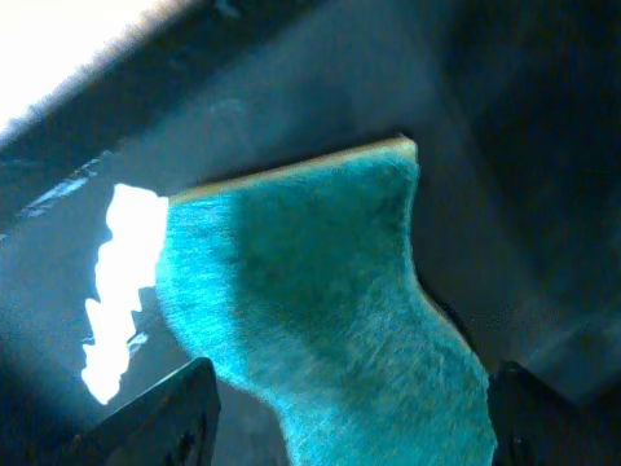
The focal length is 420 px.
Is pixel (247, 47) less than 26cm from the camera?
Yes.
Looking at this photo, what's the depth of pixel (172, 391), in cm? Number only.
7.8
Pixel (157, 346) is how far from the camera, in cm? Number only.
14.5
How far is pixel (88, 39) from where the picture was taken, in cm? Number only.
12.0
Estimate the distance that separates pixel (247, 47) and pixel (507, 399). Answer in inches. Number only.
4.4
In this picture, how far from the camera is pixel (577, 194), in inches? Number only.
5.3
